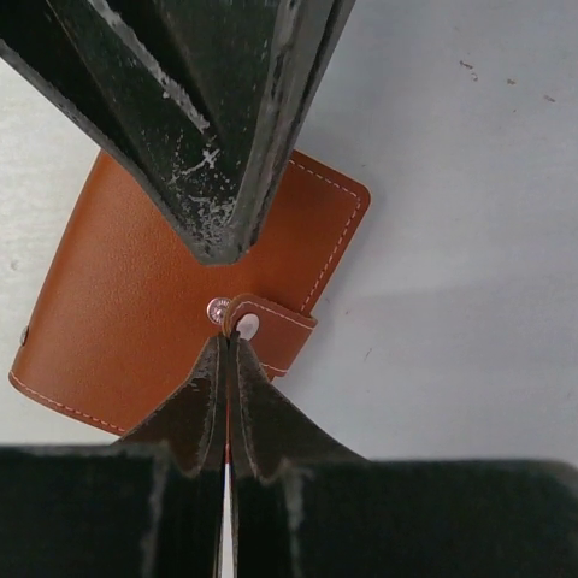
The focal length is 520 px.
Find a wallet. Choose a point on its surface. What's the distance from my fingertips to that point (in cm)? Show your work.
Where the fingertips would meet: at (227, 348), depth ≈ 14.9 cm
Wallet: at (134, 304), depth ≈ 15.5 cm
Forward = object depth - fingertip depth = 15.5 - 14.9 = 0.6 cm
Right of the fingertips ≈ -2.8 cm
Down from the fingertips ≈ -1.2 cm
Total distance = √(forward² + right² + down²) = √(0.6² + (-2.8)² + (-1.2)²) = 3.1 cm
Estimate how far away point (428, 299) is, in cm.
18.5
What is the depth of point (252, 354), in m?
0.127
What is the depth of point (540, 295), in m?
0.189
